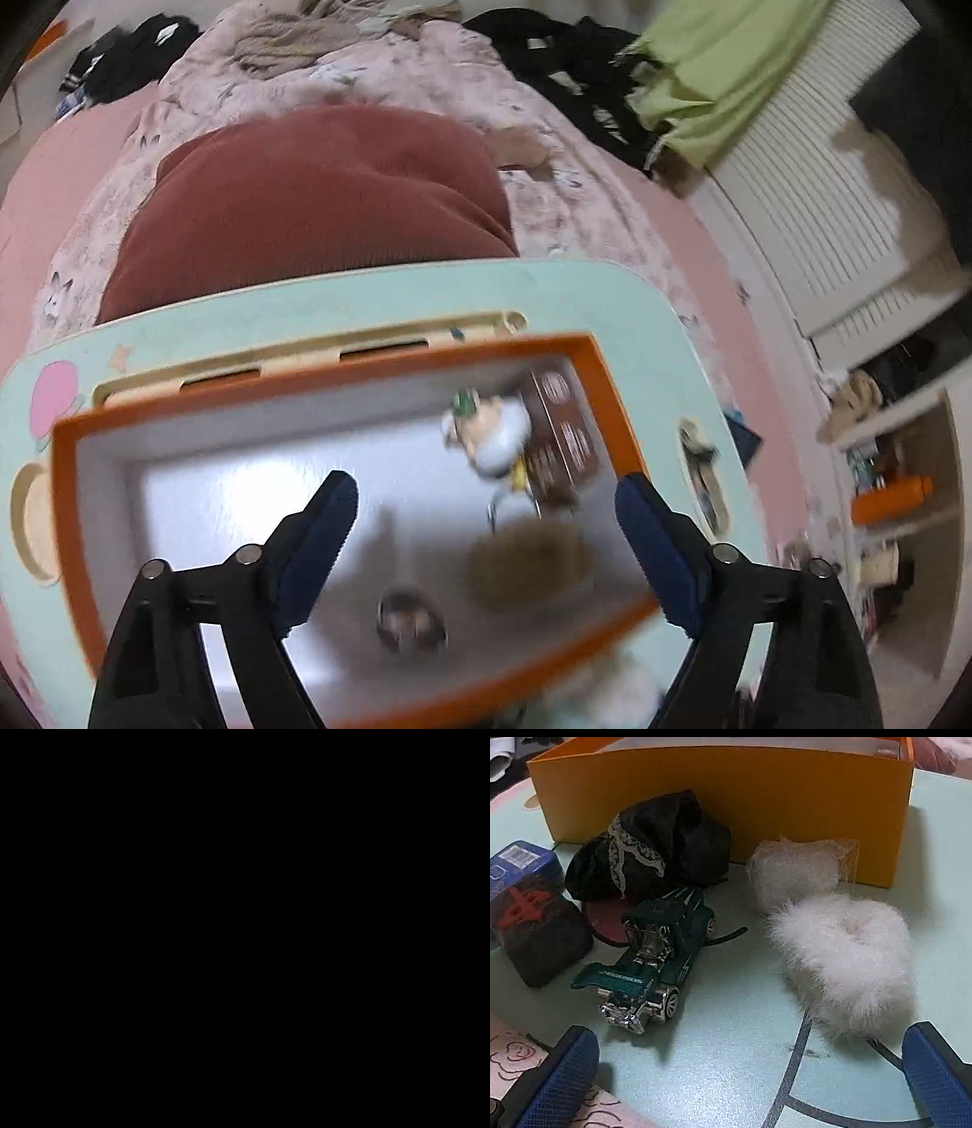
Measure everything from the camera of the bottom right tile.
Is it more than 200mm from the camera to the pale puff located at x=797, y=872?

Nope

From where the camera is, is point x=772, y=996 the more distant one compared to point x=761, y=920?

Nope

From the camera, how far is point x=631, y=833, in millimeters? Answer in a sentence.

The range from the camera to point x=631, y=833 is 169mm.

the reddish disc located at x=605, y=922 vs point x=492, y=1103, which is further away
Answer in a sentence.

As for the reddish disc located at x=605, y=922 and point x=492, y=1103, the farther away is the reddish disc located at x=605, y=922.

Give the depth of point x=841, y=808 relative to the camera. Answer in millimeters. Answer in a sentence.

Point x=841, y=808 sits 163mm from the camera.

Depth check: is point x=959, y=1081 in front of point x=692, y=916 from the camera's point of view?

Yep

